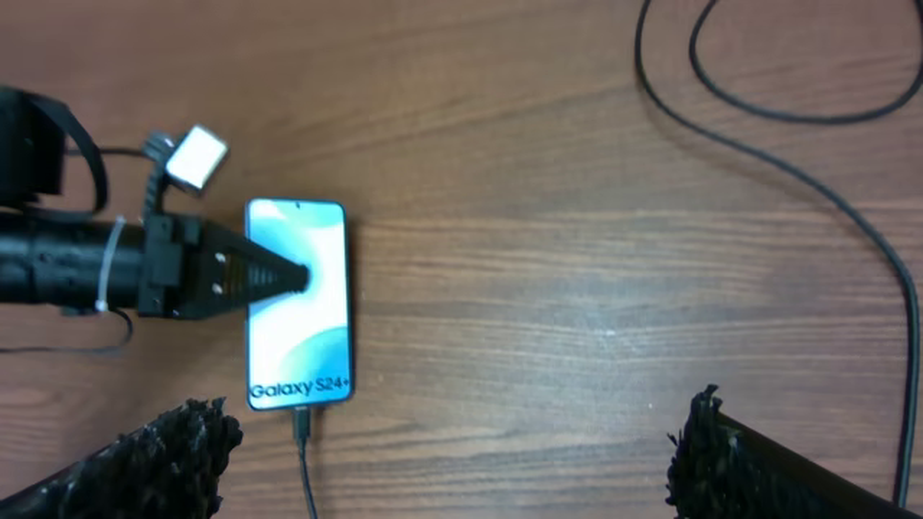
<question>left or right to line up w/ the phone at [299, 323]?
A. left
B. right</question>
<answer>A</answer>
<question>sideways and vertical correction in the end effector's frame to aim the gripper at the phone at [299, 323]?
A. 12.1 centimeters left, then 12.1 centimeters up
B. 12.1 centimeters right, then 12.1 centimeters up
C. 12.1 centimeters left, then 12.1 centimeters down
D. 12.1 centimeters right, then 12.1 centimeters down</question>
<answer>C</answer>
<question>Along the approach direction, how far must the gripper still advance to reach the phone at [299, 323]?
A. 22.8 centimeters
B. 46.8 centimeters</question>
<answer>A</answer>
